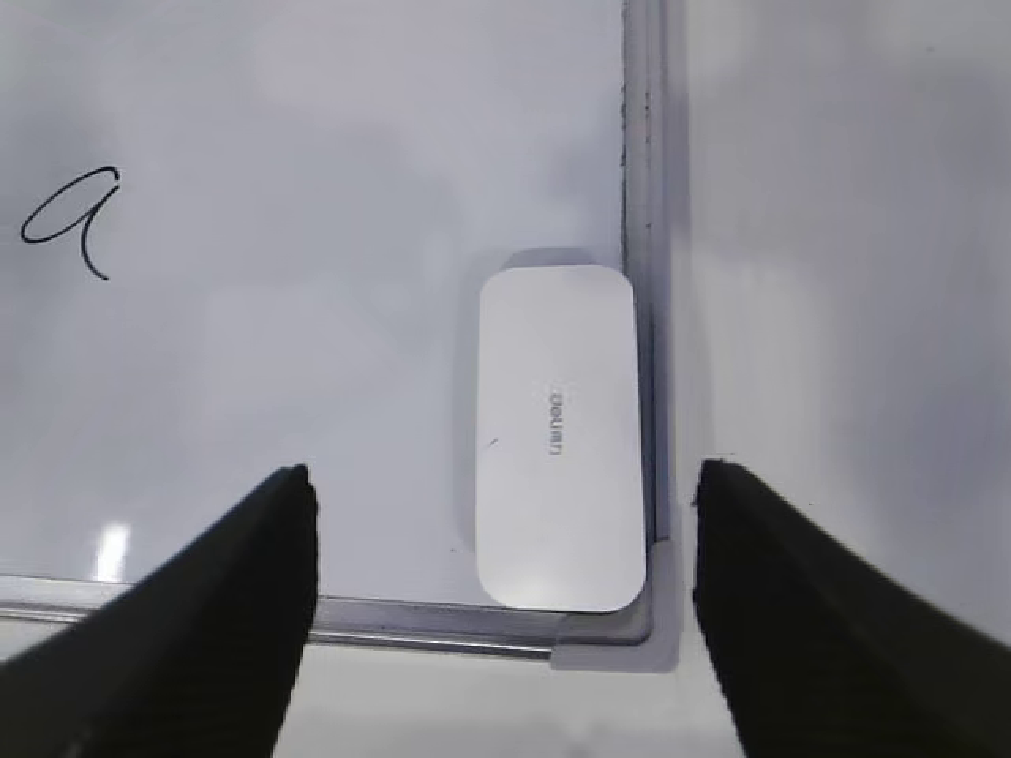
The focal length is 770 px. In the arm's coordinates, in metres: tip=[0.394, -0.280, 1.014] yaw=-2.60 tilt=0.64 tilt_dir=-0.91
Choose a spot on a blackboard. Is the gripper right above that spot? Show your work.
Blackboard: pixel (315, 188)
Spot straight below the gripper: (533, 515)
Gap right in the image ≈ -0.102 m
Gap up in the image ≈ 0.151 m
Image right, in the arm's axes = (cos(yaw), sin(yaw)) = (cos(-2.60), sin(-2.60)) = (-0.857, -0.516)
Image up, in the arm's axes = (-sin(yaw), cos(yaw)) = (0.516, -0.857)
Move = gap right * image right + gap up * image up = -0.102 * (-0.857, -0.516) + 0.151 * (0.516, -0.857) = (0.165, -0.077) m
Goal = tip + move = (0.394, -0.280) + (0.165, -0.077) = (0.559, -0.357) m
Length of the move = sqrt(0.165^2 + (-0.077)^2) = 0.182 m
Lined up (within 0.02 m)? 0.182 >= 0.02, so no
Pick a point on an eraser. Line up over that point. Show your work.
Eraser: pixel (561, 431)
Spot straight below the gripper: (533, 515)
Gap right in the image ≈ 0.010 m
Gap up in the image ≈ 0.030 m
Image right, in the arm's axes = (cos(yaw), sin(yaw)) = (cos(-2.60), sin(-2.60)) = (-0.857, -0.516)
Image up, in the arm's axes = (-sin(yaw), cos(yaw)) = (0.516, -0.857)
Move = gap right * image right + gap up * image up = 0.010 * (-0.857, -0.516) + 0.030 * (0.516, -0.857) = (0.007, -0.031) m
Goal = tip + move = (0.394, -0.280) + (0.007, -0.031) = (0.401, -0.311) m
Length of the move = sqrt(0.007^2 + (-0.031)^2) = 0.032 m
Lined up already (within 0.02 m)? 0.032 >= 0.02, so no
